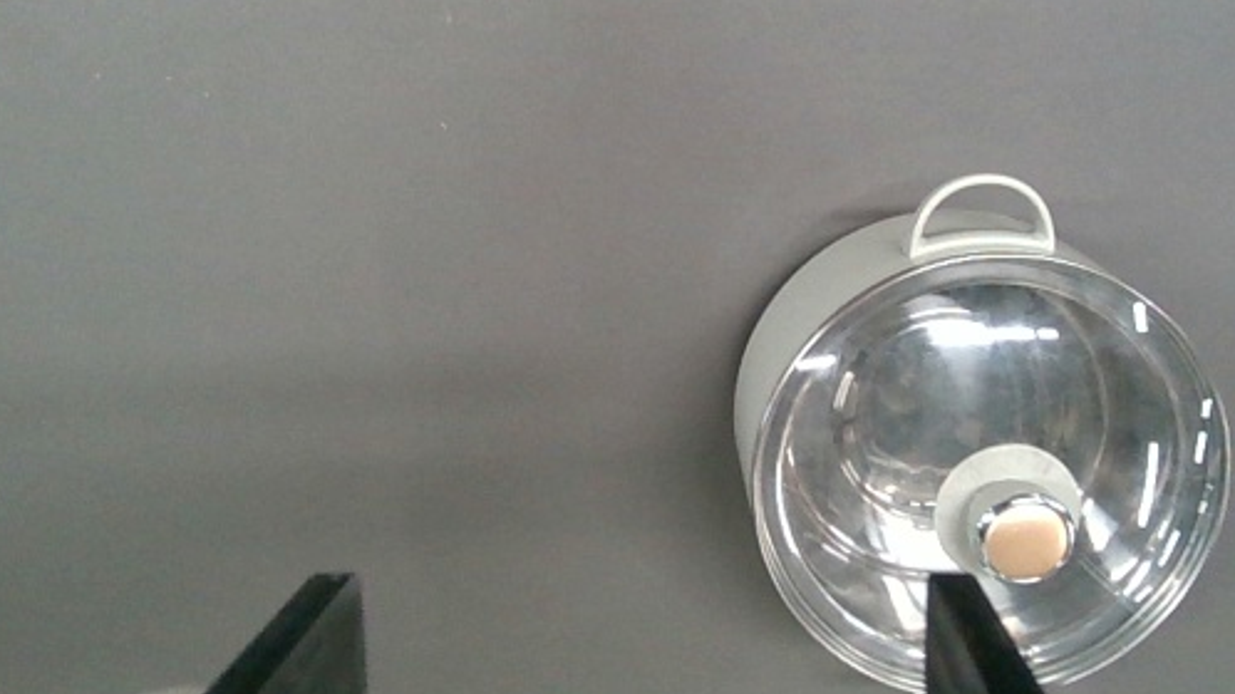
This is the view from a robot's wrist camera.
The estimated width of the round tan knob is 4.3 centimeters.
The round tan knob is at a depth of 42.4 centimeters.
Relative to the camera, the pale grey-green metal pot sits at a depth of 58.1 centimeters.
